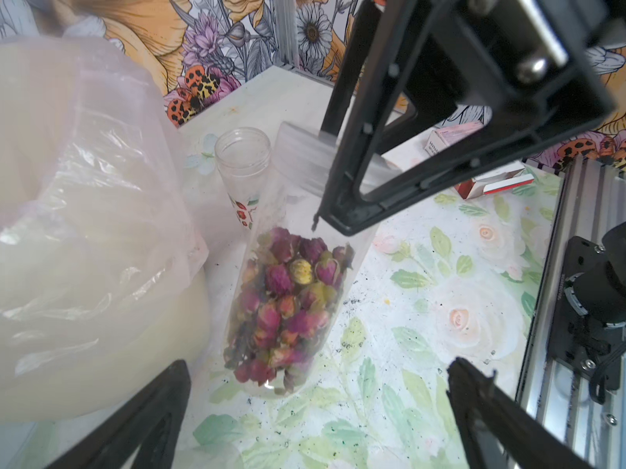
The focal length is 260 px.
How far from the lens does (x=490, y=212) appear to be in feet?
1.437

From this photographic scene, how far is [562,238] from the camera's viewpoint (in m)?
0.406

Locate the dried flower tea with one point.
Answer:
(284, 299)

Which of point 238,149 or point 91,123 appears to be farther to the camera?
point 238,149

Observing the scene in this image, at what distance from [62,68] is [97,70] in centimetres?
6.0

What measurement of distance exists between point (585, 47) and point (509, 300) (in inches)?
15.22

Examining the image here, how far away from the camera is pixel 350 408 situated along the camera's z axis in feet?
0.989

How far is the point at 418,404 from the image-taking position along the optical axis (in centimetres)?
30.0

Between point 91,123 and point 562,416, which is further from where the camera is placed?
point 562,416

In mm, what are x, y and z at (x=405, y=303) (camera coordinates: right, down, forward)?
(127, 88, 361)

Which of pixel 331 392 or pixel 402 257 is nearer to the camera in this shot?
pixel 331 392

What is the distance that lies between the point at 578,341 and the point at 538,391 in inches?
3.20

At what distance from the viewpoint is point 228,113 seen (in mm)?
610

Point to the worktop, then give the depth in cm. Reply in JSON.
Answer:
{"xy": [462, 284], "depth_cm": 37.3}

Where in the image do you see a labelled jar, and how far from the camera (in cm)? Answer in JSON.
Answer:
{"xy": [243, 163], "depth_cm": 29.5}

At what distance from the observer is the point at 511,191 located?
460 millimetres

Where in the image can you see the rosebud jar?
[292,204]

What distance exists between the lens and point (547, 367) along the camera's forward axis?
31.6 cm

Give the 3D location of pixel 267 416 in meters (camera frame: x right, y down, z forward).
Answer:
(-0.050, 0.189, 0.301)

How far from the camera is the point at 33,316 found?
0.129 metres

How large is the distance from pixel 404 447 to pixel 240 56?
78.5 cm
